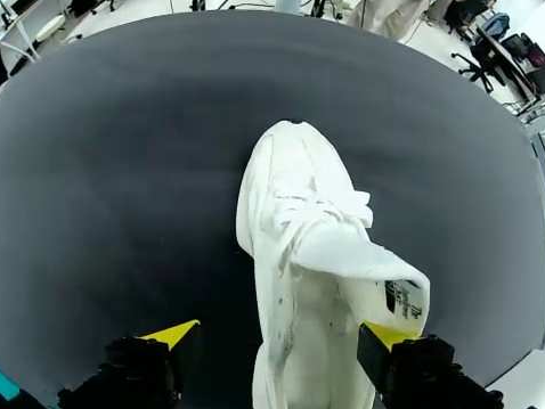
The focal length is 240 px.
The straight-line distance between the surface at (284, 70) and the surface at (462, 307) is 40.1 cm.
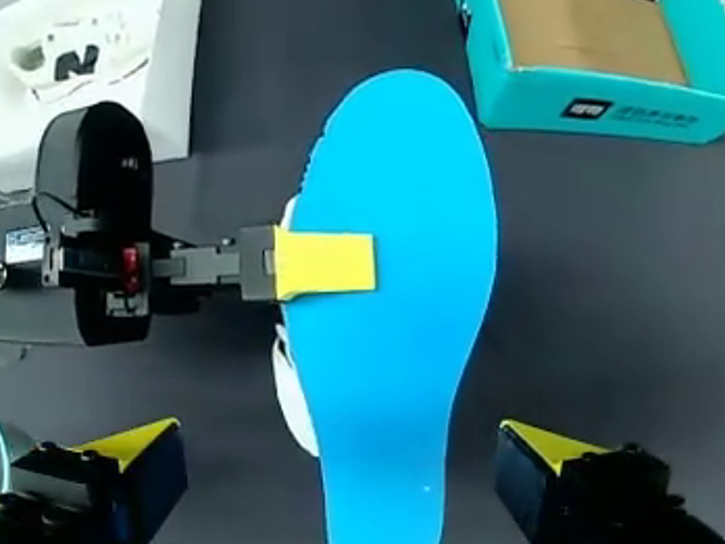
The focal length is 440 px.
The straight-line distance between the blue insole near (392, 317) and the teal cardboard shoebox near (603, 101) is 43.5 cm.
